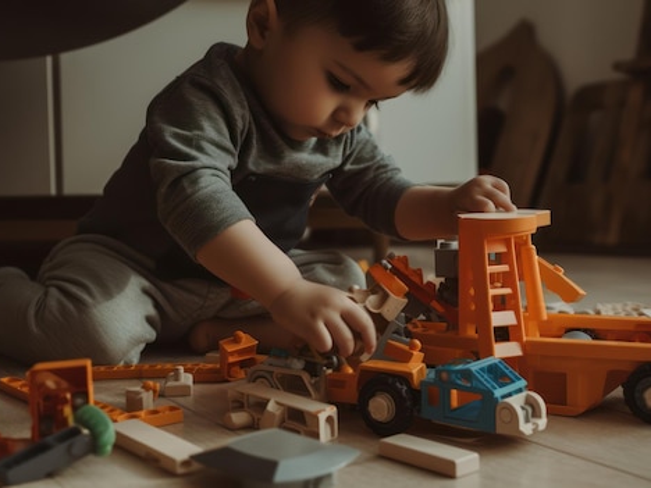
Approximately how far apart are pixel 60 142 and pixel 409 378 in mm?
1044

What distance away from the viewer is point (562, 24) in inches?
107

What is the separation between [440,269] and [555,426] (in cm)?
17

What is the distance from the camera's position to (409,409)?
0.60 meters

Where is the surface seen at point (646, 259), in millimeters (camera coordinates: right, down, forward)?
(775, 37, 2078)

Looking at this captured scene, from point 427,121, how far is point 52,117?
693 millimetres

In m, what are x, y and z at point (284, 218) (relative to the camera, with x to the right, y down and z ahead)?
(-0.05, -0.03, 1.02)

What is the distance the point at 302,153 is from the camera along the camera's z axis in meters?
0.96

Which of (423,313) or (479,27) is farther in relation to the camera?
(479,27)

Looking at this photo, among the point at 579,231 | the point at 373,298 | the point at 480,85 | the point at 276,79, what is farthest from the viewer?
the point at 480,85

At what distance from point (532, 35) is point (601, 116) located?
0.42 meters

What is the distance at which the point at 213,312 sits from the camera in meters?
1.01

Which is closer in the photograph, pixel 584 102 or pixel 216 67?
pixel 216 67

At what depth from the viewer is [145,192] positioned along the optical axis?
0.98 meters

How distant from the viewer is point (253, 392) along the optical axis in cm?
65

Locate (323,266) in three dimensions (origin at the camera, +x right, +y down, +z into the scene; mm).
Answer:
(-3, 28, 1100)

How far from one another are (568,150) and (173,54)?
1.45 m

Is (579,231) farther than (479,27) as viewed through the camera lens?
No

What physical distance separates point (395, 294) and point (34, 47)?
911 mm

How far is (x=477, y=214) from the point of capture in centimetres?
68

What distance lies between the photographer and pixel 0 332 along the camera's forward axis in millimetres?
950

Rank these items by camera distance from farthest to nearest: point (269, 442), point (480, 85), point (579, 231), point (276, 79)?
point (480, 85) > point (579, 231) > point (276, 79) > point (269, 442)

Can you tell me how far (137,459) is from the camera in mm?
564
